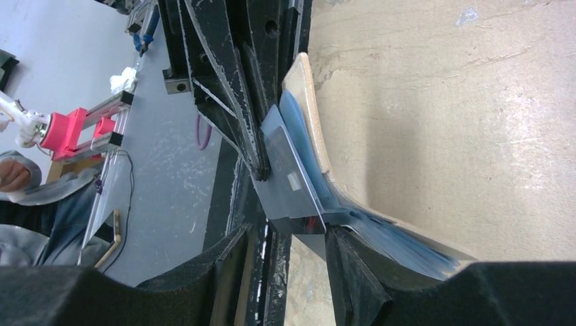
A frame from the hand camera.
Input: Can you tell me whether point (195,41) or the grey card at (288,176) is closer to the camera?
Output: the grey card at (288,176)
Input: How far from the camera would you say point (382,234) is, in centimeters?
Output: around 13.7cm
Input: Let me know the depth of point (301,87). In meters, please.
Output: around 0.132m
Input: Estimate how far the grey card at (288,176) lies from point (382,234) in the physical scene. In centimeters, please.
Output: around 5.2cm
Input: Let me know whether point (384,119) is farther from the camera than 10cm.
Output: yes
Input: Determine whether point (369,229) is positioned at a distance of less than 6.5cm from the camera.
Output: no
